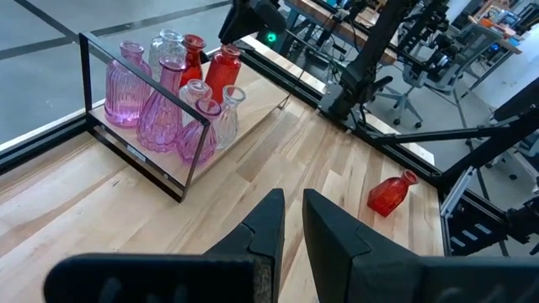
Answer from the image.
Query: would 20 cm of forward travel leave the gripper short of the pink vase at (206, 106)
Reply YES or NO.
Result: YES.
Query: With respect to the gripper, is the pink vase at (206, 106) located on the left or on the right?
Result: Left.
